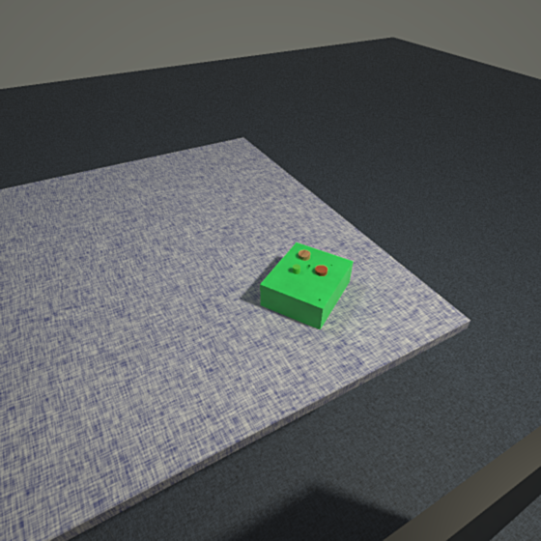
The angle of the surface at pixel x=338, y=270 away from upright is 90 deg.
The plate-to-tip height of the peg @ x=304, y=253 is 1.0 cm.
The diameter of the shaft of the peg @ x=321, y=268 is 2.7 cm.
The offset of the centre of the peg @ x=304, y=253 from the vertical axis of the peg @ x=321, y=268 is 6.4 cm.
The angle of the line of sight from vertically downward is 49 deg.
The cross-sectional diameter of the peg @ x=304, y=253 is 2.7 cm.
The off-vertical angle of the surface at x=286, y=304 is 0 deg.
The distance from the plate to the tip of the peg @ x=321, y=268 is 1.0 cm.
